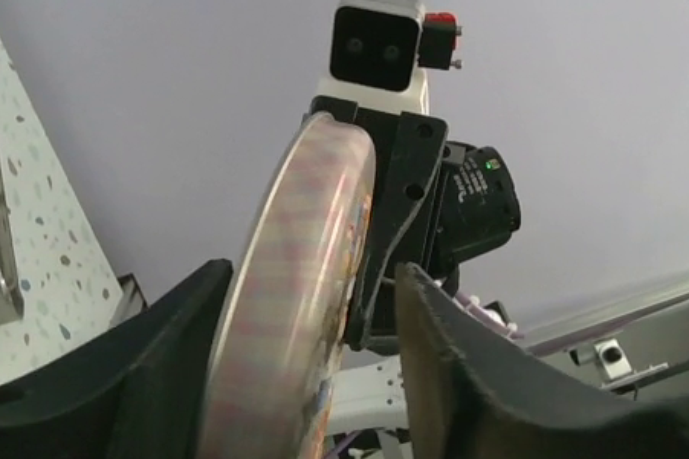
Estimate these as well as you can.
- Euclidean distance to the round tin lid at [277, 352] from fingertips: 2.0 inches
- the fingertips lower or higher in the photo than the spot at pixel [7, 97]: lower
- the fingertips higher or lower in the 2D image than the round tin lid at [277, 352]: higher
